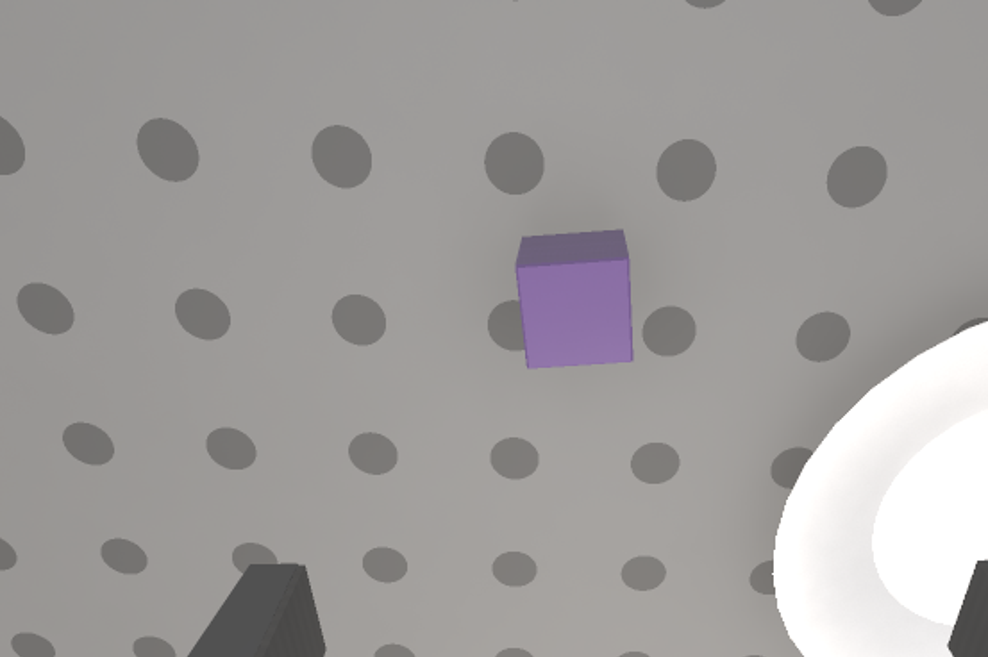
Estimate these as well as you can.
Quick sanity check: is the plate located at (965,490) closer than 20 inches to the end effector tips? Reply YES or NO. YES
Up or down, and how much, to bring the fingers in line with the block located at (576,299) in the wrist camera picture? 0.3 inches up
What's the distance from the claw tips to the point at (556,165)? About 6.1 inches
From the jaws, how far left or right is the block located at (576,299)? 0.4 inches to the left
